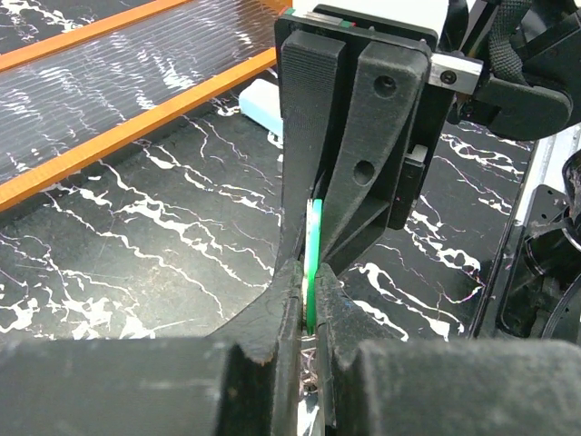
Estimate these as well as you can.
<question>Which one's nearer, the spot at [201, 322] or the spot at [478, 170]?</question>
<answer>The spot at [201, 322].</answer>
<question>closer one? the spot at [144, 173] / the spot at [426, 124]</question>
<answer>The spot at [426, 124].</answer>
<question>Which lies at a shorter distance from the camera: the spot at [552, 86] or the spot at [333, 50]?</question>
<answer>The spot at [333, 50].</answer>
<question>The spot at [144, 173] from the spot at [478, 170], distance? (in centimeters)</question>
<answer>37.1 cm.</answer>
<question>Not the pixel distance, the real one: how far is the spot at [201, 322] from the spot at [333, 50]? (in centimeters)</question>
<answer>25.2 cm.</answer>
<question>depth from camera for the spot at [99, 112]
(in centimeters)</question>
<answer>44.0 cm.</answer>
